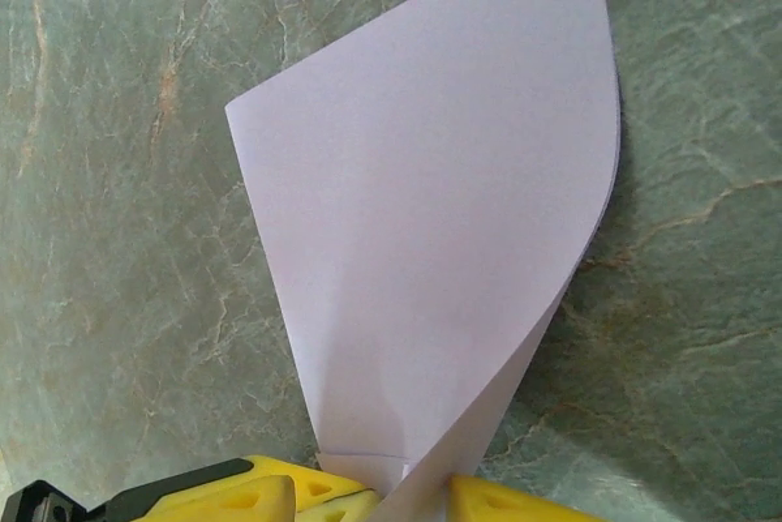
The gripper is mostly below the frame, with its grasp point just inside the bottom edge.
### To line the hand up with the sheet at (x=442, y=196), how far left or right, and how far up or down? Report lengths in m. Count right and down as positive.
0.015, -0.047

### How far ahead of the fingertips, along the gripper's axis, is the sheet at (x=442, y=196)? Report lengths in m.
0.039

